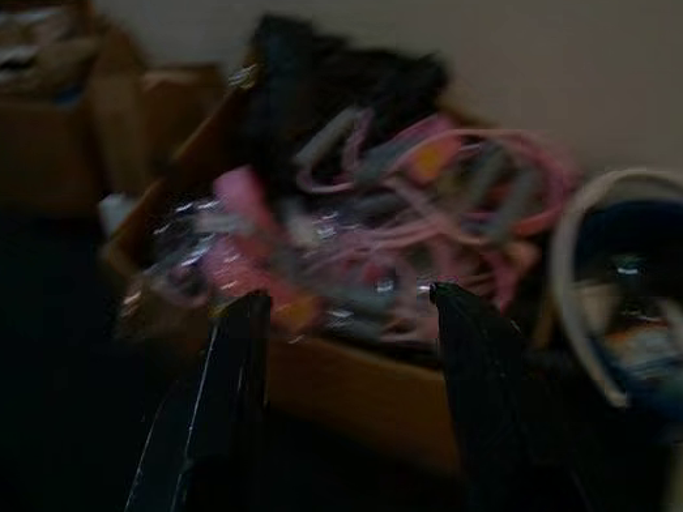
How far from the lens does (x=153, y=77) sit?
2.781 ft

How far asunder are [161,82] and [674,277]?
2.572ft

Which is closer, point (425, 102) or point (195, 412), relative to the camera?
point (195, 412)

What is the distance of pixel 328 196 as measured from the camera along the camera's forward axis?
664 millimetres

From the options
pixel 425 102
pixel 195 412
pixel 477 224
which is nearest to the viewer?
pixel 195 412

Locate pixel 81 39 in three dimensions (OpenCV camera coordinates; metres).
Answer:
(-0.458, -0.380, 0.894)

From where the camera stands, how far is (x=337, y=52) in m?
0.73

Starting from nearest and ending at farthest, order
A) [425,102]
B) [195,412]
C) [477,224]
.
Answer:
[195,412] < [477,224] < [425,102]

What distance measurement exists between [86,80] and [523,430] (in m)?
1.00

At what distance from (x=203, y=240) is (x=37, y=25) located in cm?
58.4

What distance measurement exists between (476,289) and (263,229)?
24.8cm

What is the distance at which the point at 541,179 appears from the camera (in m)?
0.61

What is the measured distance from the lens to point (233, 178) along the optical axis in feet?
2.10

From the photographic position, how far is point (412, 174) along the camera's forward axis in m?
0.59

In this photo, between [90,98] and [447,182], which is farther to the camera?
[90,98]

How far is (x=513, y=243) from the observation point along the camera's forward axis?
0.61 metres

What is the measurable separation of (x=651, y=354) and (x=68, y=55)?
973mm

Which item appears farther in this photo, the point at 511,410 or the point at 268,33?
the point at 268,33

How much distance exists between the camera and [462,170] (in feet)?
2.07

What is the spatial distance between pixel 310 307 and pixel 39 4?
0.80m

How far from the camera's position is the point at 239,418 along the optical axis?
73mm

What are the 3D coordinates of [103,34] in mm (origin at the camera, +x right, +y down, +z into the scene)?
(-438, -408, 937)

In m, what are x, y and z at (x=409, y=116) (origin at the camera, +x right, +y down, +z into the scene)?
(0.091, -0.188, 0.715)
